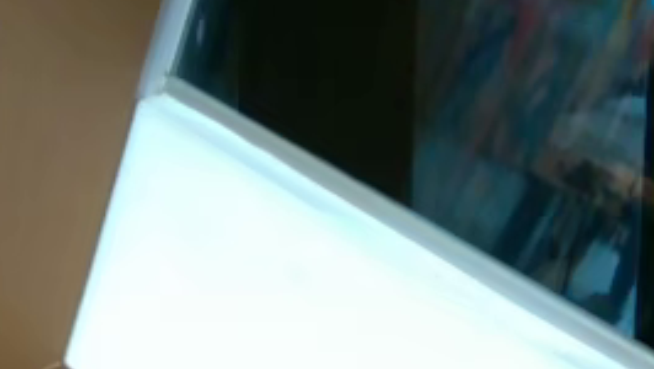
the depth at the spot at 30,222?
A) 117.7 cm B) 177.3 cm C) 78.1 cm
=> C
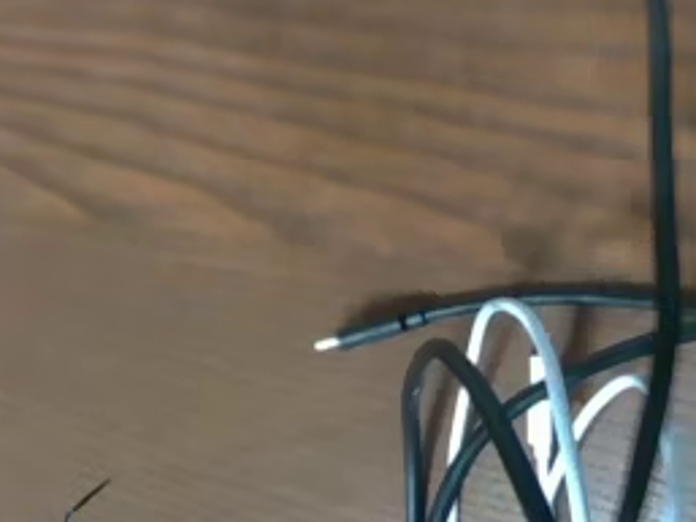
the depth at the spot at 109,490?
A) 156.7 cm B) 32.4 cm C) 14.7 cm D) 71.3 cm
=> B
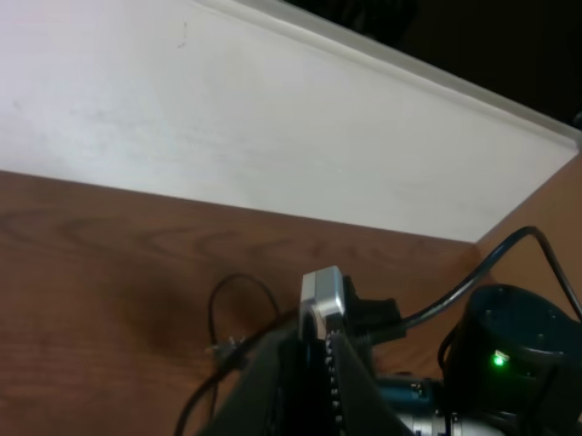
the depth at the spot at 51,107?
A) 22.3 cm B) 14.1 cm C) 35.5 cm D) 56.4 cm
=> D
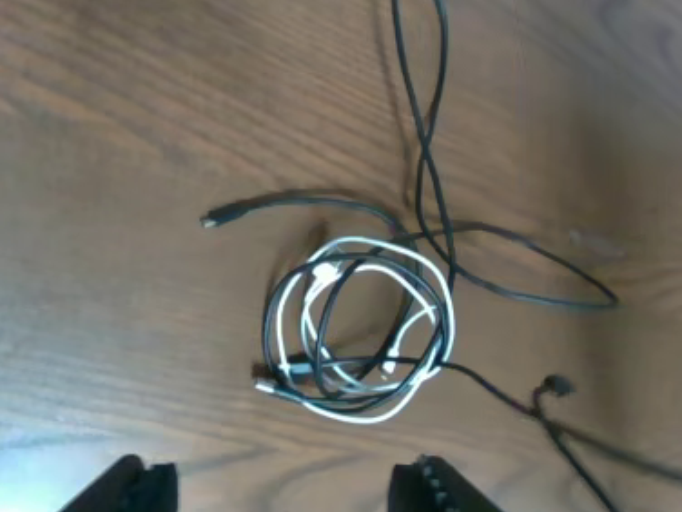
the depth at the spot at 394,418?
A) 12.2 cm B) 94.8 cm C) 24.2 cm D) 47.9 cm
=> D
